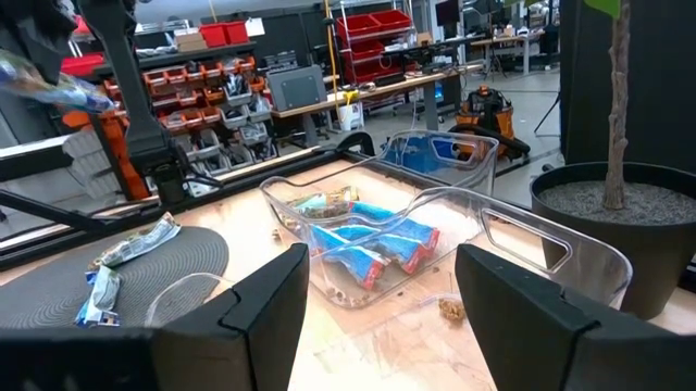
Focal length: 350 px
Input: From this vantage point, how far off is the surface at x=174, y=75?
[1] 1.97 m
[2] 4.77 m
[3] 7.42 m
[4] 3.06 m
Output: [1]
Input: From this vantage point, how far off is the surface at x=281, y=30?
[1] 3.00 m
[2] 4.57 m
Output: [2]
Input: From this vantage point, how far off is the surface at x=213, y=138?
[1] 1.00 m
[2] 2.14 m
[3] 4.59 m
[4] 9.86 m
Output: [2]
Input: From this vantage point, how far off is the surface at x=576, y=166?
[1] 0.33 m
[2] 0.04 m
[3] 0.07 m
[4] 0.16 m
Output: [1]
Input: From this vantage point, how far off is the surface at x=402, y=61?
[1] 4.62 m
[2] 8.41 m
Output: [1]
